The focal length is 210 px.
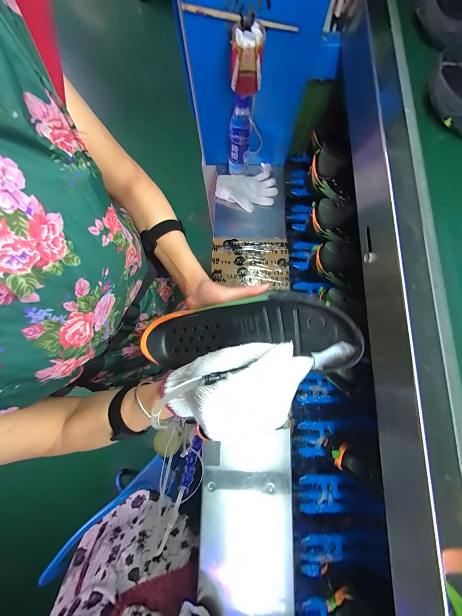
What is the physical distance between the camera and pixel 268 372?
19.9 centimetres

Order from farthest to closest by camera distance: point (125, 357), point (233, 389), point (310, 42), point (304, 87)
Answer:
point (304, 87) > point (310, 42) > point (125, 357) > point (233, 389)

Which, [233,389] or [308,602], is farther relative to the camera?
[308,602]

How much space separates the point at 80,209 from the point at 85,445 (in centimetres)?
30.3

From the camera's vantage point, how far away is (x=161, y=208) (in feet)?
1.149

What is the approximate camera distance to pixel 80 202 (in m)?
0.189

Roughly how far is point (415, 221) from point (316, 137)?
61.7cm

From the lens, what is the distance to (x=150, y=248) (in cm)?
36.2

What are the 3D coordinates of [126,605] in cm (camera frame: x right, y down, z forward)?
(-25.4, 72.2, 52.1)

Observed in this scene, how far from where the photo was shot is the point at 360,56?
39.6 centimetres

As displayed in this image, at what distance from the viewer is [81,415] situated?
28.8cm

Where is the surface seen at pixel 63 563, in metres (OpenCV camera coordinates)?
(-0.539, 0.824, 0.693)

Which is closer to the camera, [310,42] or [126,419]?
[126,419]

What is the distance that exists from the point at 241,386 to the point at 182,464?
3.455 feet

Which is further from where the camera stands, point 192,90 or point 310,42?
point 192,90

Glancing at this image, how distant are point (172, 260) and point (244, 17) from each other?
0.503 m

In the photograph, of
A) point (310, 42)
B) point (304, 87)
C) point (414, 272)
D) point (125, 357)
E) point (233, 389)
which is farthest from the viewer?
point (304, 87)

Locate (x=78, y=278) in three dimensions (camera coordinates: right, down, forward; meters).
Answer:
(-0.137, -0.026, 0.193)

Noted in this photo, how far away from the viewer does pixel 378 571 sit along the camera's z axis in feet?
1.738

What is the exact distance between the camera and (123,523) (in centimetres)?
71.0

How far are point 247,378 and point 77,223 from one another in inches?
8.00

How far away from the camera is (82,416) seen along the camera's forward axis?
28.7 cm

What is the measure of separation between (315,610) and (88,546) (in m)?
0.707
